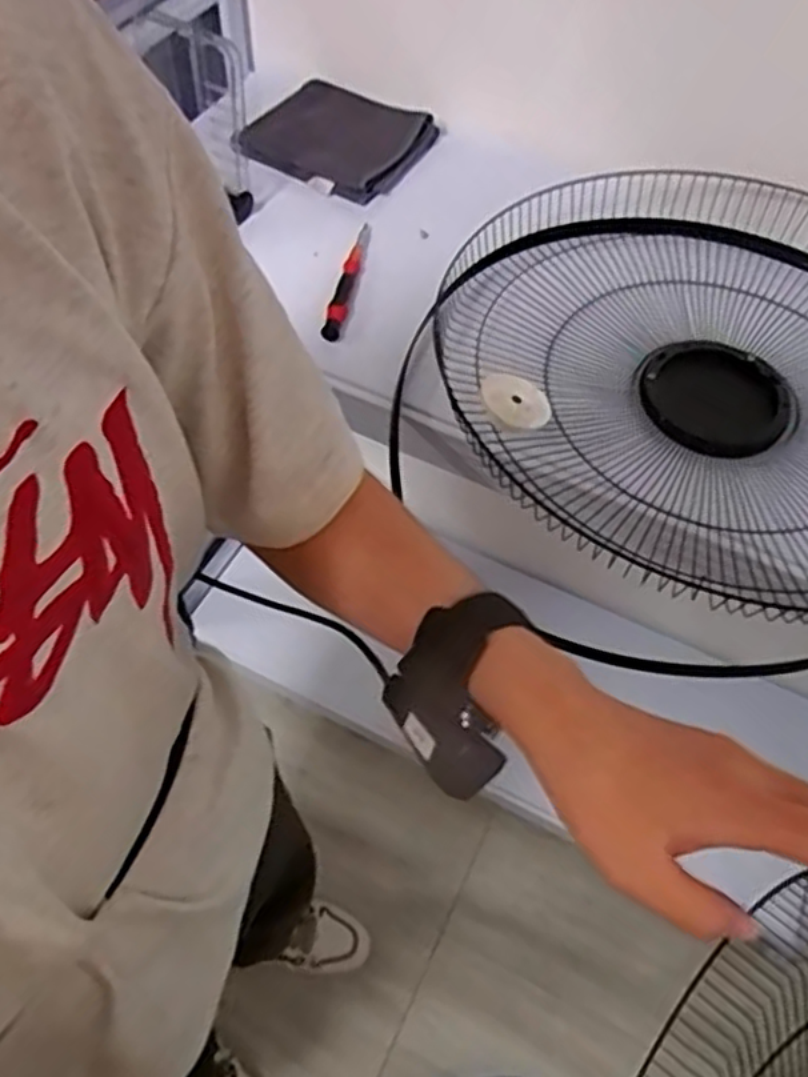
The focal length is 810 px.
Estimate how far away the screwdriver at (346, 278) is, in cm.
75.8
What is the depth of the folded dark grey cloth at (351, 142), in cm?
88.9
